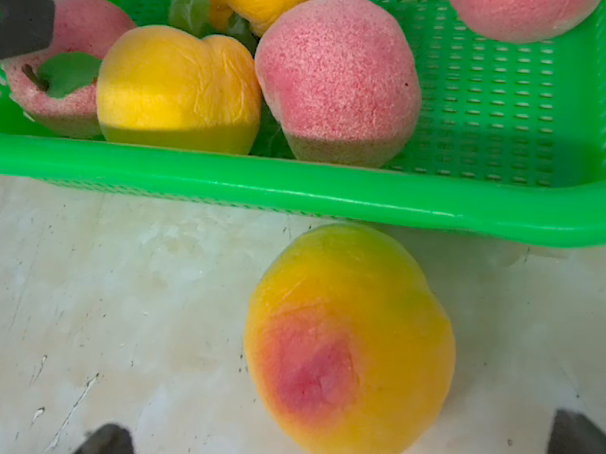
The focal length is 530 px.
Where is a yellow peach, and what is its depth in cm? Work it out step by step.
Location: (349, 347)
Edge pixels: (260, 396), (434, 296)
Size in pixels = √((434 − 260)² + (396 − 296)²) = 201 px
Physical size ≈ 6.8 cm
Distance = focal length × physical size ÷ size in pixels = 530 × 6.8 ÷ 201 = 17.9 cm
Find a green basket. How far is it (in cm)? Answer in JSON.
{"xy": [581, 136], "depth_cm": 25.8}
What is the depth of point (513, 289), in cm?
23.2
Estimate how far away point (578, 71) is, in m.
0.275
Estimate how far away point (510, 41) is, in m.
0.270
